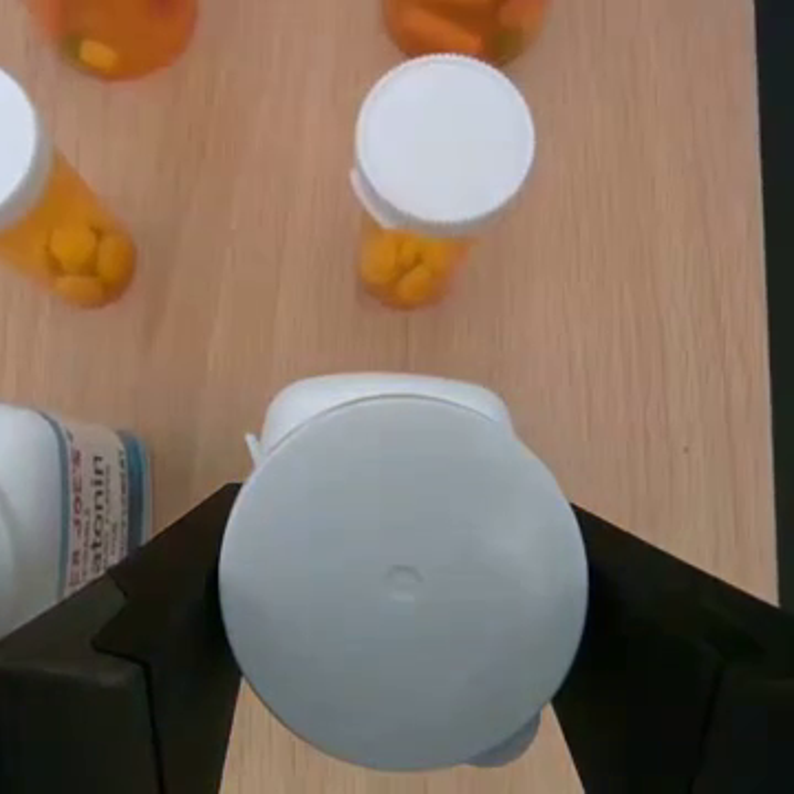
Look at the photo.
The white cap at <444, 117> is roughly 0.026 meters across.
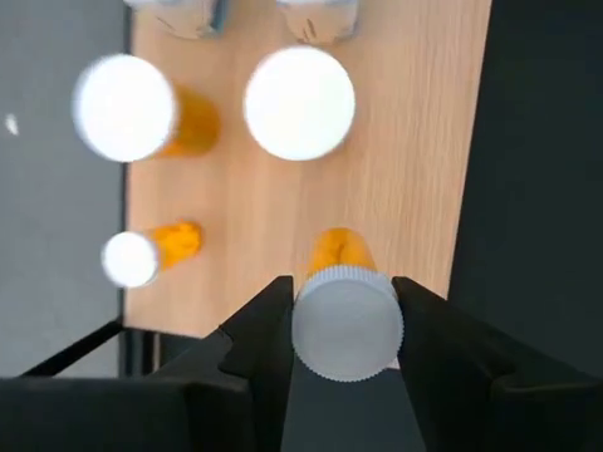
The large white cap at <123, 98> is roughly 0.046 meters across.
